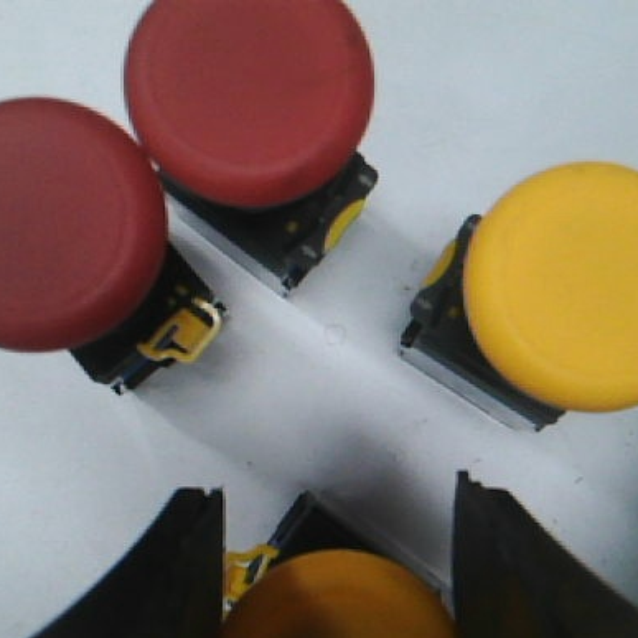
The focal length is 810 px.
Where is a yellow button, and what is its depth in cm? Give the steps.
Position in the image: (592, 276)
Edge pixels: (591, 162), (591, 409)
Size in pixels = 409 - 162 = 247 px
Physical size ≈ 3.8 cm
Depth = focal length * physical size / size in pixels = 810 * 3.8 / 247 = 12.5 cm
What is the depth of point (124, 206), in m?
0.121
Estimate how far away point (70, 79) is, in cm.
20.0
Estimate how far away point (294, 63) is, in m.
0.124
